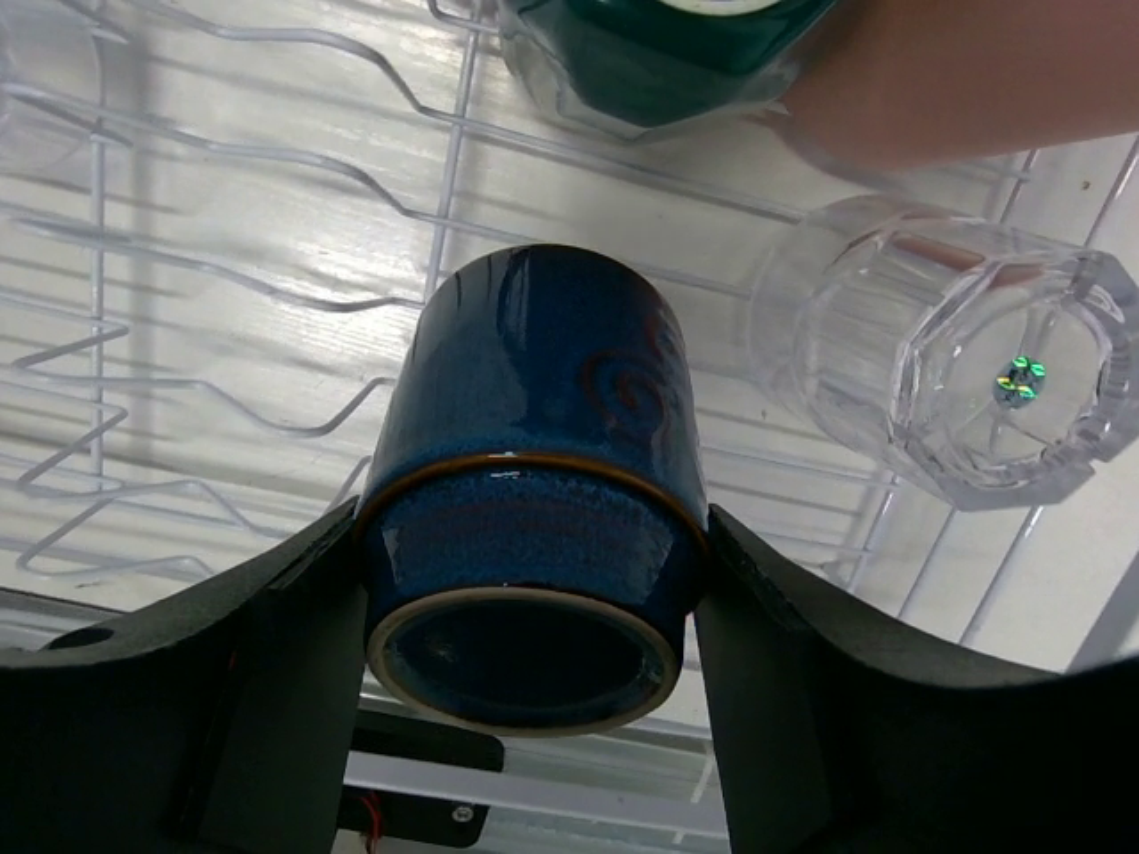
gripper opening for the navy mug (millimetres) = 55
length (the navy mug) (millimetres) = 95
